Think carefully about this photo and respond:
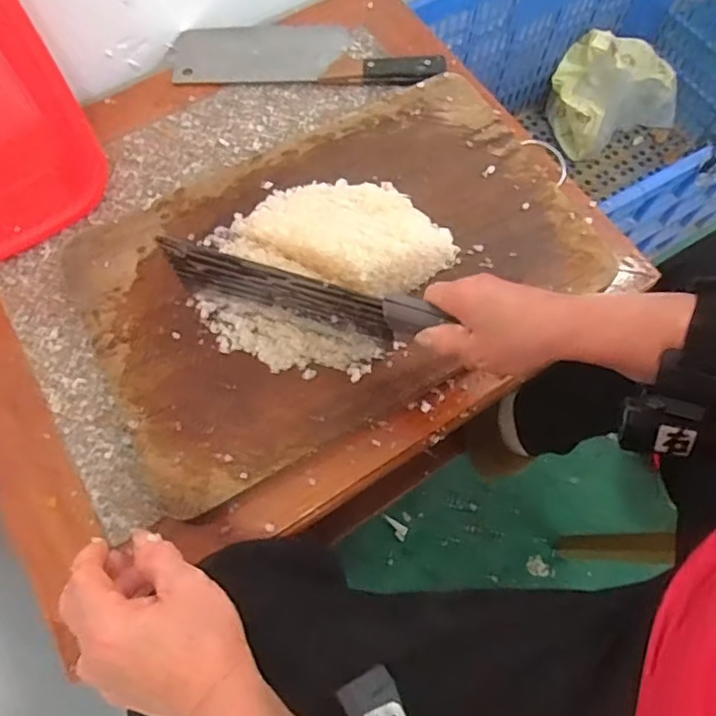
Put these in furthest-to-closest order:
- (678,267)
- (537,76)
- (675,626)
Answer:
(537,76), (678,267), (675,626)

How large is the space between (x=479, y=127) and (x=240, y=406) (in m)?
0.363

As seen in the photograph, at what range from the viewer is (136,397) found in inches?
19.29

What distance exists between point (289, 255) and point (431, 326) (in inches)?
6.63

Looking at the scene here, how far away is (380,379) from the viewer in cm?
48.7

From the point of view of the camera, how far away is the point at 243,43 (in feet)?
2.152

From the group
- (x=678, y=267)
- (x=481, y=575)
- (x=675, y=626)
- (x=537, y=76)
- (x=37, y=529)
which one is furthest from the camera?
(x=537, y=76)

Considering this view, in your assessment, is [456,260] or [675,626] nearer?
[675,626]

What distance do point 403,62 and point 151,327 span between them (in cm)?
39.0

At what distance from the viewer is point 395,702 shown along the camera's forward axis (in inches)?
12.04

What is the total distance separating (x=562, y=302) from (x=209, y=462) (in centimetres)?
29.0

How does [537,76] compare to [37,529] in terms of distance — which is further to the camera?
[537,76]

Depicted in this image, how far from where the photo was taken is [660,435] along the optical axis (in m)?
0.354

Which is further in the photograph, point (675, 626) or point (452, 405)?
point (452, 405)

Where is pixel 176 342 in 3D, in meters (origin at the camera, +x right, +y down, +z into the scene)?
(-0.153, -0.014, 0.508)

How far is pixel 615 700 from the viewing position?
34.5 cm

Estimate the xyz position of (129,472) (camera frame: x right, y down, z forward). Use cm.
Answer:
(-18.8, 9.3, 50.1)

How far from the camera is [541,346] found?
35.1cm

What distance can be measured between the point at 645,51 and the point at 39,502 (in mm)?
1227

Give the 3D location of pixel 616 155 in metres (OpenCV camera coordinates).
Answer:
(0.512, -0.402, 1.139)

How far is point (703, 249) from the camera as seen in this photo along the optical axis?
0.544 metres

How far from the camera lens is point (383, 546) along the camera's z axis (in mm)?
876

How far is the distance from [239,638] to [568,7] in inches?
42.91
